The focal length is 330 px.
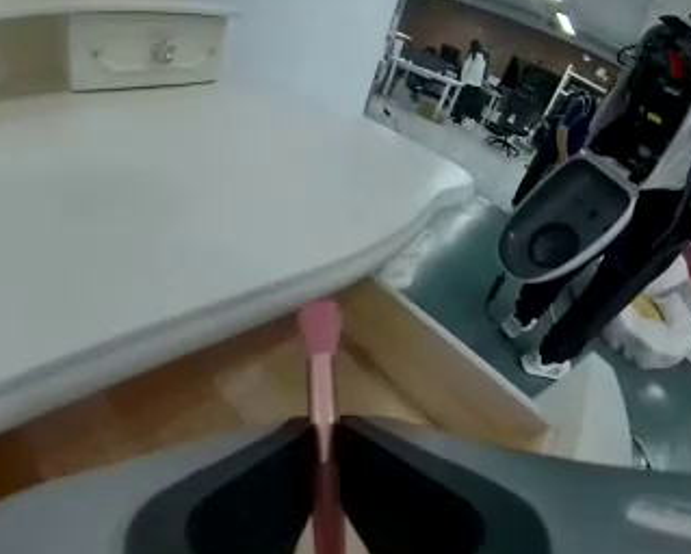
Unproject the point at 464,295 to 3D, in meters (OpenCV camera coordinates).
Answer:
(0.642, 0.100, 1.728)

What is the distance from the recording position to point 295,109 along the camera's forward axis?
0.342 metres

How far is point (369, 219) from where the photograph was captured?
20.9 centimetres

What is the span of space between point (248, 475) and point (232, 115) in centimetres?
29.9

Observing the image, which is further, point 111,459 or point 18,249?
point 111,459

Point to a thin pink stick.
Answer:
[321, 472]

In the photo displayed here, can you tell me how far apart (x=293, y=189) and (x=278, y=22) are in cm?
50.0

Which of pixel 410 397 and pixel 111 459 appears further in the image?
pixel 410 397

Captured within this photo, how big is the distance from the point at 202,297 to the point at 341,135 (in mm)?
251

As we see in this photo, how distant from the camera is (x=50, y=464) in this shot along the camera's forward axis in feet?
0.480

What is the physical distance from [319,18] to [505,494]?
2.457 feet

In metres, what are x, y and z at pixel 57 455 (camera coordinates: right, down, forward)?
(-0.186, 0.121, 0.152)

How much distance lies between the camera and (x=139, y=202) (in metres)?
0.154

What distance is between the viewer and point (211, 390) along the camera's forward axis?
23.0cm

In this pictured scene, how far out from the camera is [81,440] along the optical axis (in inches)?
6.55

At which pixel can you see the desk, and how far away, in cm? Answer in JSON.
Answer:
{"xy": [44, 256], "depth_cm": 10.9}

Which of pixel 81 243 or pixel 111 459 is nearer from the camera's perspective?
pixel 81 243

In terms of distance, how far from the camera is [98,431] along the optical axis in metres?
0.176

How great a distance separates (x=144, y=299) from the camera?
0.373 feet
